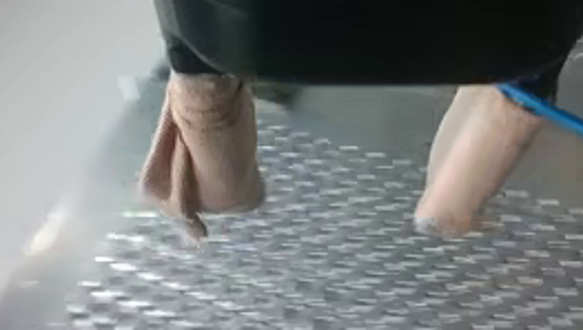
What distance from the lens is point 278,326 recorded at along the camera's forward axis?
422mm

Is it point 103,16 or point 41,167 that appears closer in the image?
point 41,167

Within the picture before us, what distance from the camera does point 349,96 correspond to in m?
0.52

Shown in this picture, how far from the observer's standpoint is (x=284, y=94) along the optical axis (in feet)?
1.74

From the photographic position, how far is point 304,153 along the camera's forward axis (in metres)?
0.50

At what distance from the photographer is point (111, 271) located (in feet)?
1.52

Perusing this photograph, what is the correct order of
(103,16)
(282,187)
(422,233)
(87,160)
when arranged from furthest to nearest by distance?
1. (103,16)
2. (87,160)
3. (282,187)
4. (422,233)

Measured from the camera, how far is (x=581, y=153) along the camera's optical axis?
462mm

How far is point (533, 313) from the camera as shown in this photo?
40.3 centimetres

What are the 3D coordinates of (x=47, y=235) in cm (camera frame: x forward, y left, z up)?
(48.9, 17.4, -5.1)

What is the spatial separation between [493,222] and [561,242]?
1.71 inches

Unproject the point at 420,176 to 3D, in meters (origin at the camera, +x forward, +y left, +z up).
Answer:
(0.470, -0.090, -0.008)

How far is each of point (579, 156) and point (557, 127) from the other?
0.03 meters

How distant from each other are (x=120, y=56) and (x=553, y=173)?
376mm

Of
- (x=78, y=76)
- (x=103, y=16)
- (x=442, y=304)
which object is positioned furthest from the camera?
(x=103, y=16)

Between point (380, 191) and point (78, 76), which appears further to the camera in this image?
point (78, 76)

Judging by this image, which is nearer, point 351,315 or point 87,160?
point 351,315

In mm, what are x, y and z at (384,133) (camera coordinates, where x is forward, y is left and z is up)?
(496, -69, 23)

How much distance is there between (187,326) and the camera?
16.98 inches

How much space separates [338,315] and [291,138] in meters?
0.14

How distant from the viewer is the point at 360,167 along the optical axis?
482 mm

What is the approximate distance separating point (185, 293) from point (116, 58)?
0.25 m

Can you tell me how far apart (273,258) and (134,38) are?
0.905ft
